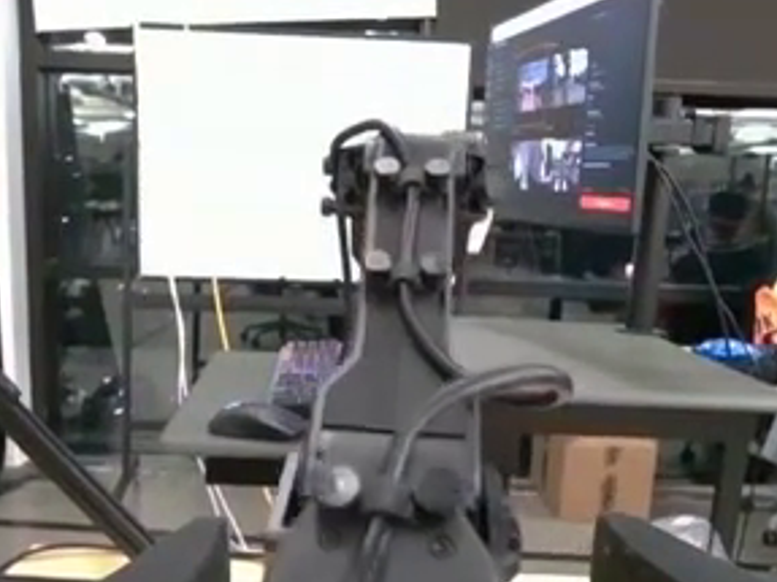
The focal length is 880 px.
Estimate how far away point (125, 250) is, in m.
3.650
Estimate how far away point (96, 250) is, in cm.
366.0
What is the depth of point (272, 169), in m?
3.267
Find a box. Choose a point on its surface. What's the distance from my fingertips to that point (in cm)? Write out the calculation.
Where the fingertips would meet: at (423, 549), depth ~ 10.9 cm
Box: at (602, 466), depth ~ 332.6 cm
Forward = object depth - fingertip depth = 332.6 - 10.9 = 321.7 cm
Right of the fingertips ~ 98.8 cm
Down from the fingertips ~ 23.7 cm
Distance = sqrt(forward**2 + right**2 + down**2) = sqrt(321.7**2 + 98.8**2 + 23.7**2) = 337.4 cm
